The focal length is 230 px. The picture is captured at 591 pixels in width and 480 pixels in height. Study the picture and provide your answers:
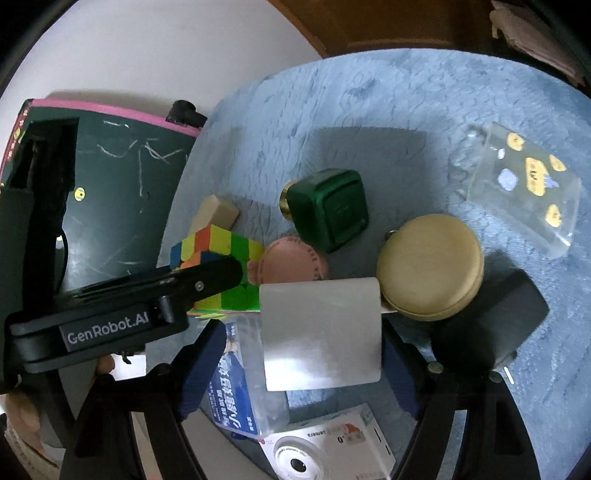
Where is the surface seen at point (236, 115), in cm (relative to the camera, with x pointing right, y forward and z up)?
(-7.9, 23.9, 18.5)

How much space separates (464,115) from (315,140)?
11.5cm

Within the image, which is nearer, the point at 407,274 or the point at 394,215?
the point at 407,274

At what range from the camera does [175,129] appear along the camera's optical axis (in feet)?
1.243

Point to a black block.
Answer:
[491, 324]

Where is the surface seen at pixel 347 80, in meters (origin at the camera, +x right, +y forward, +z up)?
(0.043, 0.150, 0.159)

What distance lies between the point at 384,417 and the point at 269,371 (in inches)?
3.03

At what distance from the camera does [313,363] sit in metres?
0.092

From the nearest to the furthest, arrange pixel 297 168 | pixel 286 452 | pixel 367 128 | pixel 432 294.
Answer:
pixel 432 294
pixel 286 452
pixel 367 128
pixel 297 168

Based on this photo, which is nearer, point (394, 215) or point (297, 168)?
point (394, 215)

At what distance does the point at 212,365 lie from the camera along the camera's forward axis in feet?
0.290

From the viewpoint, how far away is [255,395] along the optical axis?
124mm

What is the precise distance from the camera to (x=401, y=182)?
0.119m

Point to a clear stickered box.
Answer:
[524, 185]

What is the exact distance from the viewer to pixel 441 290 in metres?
0.085

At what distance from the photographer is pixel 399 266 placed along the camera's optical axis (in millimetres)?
102

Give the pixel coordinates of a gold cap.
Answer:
[283, 201]

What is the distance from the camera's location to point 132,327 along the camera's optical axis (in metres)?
0.061

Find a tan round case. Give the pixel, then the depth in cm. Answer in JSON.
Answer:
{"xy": [432, 266], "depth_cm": 9.1}

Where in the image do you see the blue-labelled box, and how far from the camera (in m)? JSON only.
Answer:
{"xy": [236, 384], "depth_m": 0.129}

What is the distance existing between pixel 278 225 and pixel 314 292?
85mm

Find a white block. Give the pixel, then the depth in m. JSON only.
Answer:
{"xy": [321, 335], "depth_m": 0.093}

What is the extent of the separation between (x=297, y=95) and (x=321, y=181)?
0.479ft
